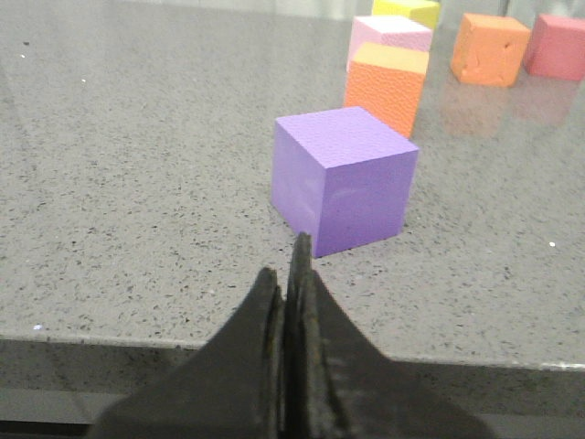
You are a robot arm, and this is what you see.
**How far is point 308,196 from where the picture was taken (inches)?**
9.4 inches

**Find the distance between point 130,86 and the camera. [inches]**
17.0 inches

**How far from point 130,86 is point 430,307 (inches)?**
13.6 inches

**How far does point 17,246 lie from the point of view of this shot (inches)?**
9.4 inches

